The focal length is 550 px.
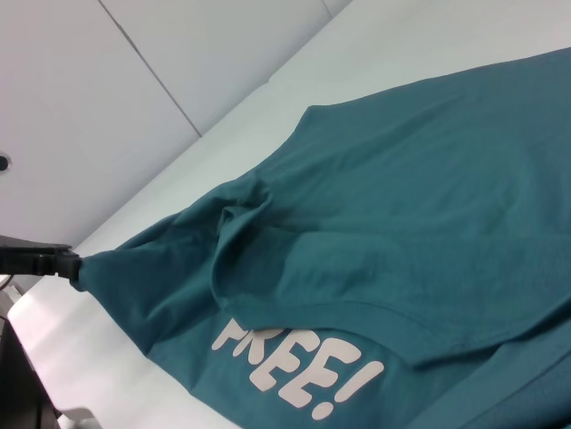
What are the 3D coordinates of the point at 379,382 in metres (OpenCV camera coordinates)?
(0.055, 0.099, 0.325)

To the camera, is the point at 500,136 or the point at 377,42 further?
the point at 377,42

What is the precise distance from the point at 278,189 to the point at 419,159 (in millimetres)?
174

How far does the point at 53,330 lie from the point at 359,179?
1.449 ft

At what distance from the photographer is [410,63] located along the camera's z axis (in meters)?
0.703

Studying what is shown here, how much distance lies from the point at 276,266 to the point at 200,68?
64.8cm

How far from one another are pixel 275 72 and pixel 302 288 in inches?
29.83

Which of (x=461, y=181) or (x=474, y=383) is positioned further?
(x=461, y=181)

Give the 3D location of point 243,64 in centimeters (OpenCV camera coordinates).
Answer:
(-8.2, -29.2, 107.7)

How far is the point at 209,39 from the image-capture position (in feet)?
3.392

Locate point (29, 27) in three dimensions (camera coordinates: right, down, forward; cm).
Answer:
(-40.0, -29.2, 87.2)

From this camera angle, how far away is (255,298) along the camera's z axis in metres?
0.465

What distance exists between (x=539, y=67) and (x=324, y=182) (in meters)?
0.225

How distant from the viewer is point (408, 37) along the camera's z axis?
785 mm

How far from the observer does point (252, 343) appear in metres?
0.422

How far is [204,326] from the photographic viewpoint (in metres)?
0.485

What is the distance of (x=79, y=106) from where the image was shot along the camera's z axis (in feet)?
3.057

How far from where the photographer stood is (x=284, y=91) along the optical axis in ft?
3.101

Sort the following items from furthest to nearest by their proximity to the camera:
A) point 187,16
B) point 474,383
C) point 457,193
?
point 187,16
point 457,193
point 474,383

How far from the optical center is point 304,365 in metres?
0.370

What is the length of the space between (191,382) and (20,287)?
617 mm

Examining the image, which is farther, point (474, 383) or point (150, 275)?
point (150, 275)

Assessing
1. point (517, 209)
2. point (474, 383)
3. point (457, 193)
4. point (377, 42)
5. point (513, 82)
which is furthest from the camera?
point (377, 42)
